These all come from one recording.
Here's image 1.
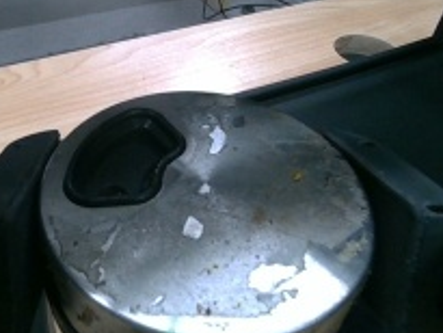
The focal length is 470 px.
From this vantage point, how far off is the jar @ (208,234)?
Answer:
It's roughly 74 millimetres from the lens.
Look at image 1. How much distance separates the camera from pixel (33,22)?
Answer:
It's about 1601 millimetres away.
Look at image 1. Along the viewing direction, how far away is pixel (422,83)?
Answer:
It's about 372 millimetres away.
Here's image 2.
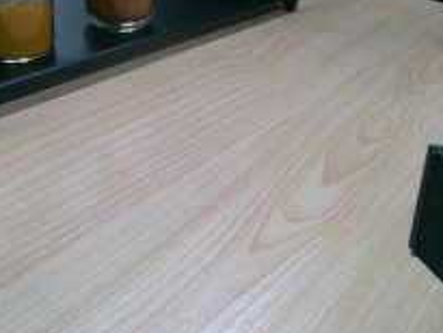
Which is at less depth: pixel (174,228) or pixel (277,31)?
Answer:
Pixel (174,228), it seems.
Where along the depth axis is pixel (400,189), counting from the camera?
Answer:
Pixel (400,189) sits about 323 millimetres away.
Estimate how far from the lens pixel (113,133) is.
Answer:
Depth: 312 millimetres.
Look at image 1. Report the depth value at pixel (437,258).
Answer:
Approximately 79 millimetres.
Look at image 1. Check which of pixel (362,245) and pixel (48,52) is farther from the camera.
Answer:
My answer is pixel (48,52).
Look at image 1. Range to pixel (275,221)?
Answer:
77 millimetres.
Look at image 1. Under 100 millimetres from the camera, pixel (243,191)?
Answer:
Yes.
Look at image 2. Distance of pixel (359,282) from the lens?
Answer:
Depth: 251 millimetres.
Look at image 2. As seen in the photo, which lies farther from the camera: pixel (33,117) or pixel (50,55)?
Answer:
Pixel (50,55) sits farther back.
